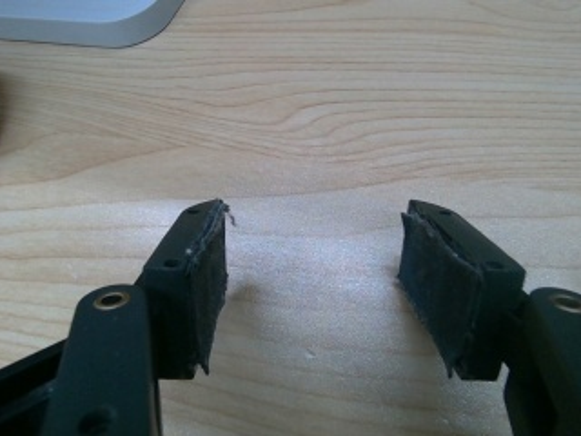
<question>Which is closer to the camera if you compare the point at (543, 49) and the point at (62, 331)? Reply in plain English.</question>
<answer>Checking the point at (543, 49) against the point at (62, 331), the one with less depth is the point at (62, 331).</answer>
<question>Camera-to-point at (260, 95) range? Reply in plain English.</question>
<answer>Relative to the camera, the point at (260, 95) sits at a depth of 15cm.</answer>
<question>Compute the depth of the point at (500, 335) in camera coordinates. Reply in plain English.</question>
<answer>From the lens, the point at (500, 335) is about 7cm away.</answer>
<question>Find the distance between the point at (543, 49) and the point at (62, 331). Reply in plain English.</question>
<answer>Measured point to point, the point at (543, 49) and the point at (62, 331) are 19cm apart.</answer>
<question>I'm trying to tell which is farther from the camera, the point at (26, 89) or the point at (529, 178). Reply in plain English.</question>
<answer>As for the point at (26, 89) and the point at (529, 178), the farther away is the point at (26, 89).</answer>
